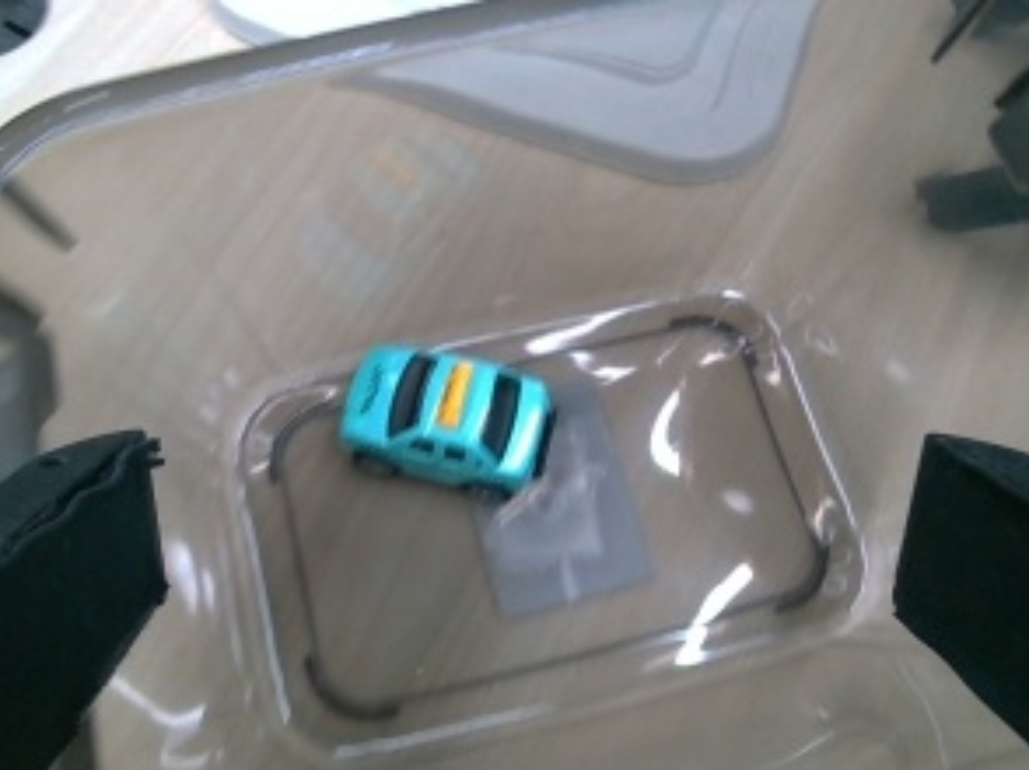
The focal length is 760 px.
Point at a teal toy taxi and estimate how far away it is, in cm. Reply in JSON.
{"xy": [449, 414], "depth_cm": 23.5}
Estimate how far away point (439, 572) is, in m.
0.25
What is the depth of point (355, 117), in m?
0.30
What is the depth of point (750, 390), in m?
0.27
